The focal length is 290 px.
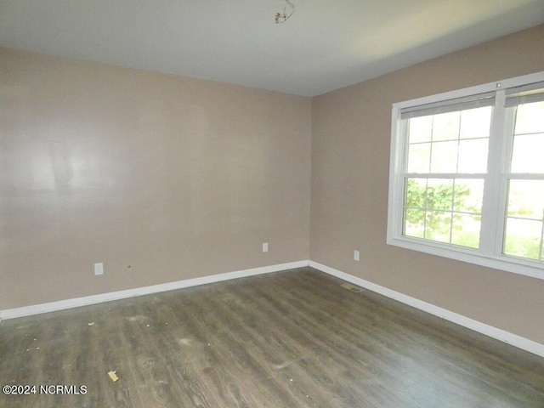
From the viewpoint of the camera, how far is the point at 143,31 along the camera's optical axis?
7.52ft

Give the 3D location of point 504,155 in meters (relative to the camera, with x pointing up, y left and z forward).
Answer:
(0.40, -1.91, 2.41)

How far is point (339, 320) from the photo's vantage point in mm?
2777

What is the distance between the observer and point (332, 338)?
2465 mm

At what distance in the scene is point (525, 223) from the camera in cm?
234

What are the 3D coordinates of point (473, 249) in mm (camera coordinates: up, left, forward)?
(-410, -1812, 2650)

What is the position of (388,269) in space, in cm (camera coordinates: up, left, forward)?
(-74, -133, 334)

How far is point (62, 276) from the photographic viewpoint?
2.95 m

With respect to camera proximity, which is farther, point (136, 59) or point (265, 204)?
point (265, 204)

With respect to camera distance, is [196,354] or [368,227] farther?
[368,227]

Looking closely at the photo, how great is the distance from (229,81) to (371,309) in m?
3.04

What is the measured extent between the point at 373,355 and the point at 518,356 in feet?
3.56

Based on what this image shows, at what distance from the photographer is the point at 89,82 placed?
293 centimetres

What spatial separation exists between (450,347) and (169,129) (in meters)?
3.41

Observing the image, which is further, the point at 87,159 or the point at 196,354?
the point at 87,159

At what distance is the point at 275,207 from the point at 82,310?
2.51 m

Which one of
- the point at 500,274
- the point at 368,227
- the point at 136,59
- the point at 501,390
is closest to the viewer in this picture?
the point at 501,390

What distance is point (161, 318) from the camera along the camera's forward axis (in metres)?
2.80

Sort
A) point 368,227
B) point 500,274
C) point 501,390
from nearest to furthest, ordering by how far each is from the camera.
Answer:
point 501,390 → point 500,274 → point 368,227

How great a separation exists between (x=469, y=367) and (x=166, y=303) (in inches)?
107

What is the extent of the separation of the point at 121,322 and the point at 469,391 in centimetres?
277

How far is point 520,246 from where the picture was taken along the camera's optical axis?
2.39m

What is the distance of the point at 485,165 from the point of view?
255cm
